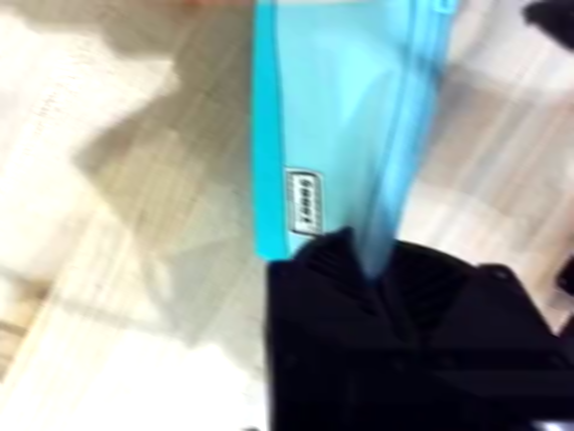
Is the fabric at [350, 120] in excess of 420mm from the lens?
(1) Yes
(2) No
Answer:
2
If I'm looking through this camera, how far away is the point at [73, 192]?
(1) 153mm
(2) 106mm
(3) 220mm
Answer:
3
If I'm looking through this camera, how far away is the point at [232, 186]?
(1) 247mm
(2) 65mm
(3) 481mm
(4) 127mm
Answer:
1
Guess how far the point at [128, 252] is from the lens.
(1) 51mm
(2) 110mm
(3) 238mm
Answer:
3
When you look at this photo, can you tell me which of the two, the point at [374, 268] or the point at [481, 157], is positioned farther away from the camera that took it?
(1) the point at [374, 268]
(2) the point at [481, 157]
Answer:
2
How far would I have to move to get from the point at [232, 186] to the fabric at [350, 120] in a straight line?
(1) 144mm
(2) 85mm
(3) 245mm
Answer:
2
